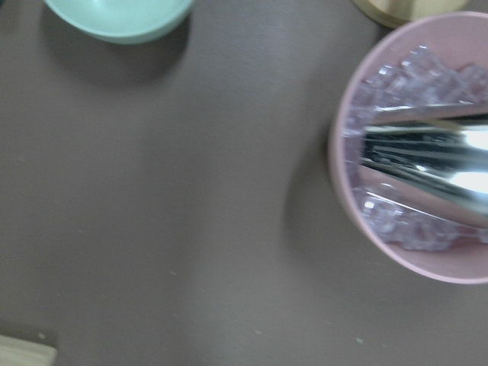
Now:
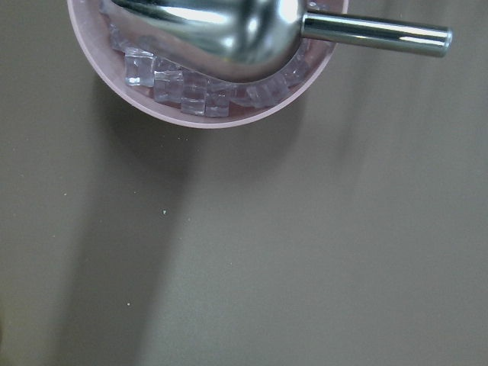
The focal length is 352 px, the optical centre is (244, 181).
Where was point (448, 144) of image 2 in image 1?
out of view
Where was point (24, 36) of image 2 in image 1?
[213, 172]
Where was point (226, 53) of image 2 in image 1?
out of view
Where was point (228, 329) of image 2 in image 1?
out of view
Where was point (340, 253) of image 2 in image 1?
out of view
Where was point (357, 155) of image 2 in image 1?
out of view
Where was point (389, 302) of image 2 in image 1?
out of view
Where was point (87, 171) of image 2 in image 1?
[285, 307]
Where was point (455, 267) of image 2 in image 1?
out of view
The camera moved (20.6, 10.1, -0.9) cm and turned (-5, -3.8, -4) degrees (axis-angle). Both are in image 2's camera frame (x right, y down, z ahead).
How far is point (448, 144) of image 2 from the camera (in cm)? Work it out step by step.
Same point in image 1: out of view, so can't triangulate
Depth ≈ 34.7 cm
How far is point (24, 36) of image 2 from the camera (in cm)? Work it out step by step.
Same point in image 1: (213, 172)
Lens distortion: small
Without the rotation = (213, 172) rotated by (5, 3.8, 4) degrees = (238, 140)
Disparity in x = 238 - 24 = 214 px
Pixels from centre = 238 - 244 = -6 px
Depth = (focal length · move right - pixels from centre · move ahead) / disparity = (352 · 20.6 - (-6) · (-0.9)) / 214 = (7251.2 - 5.4) / 214 = 7245.8 / 214 = 33.9 cm
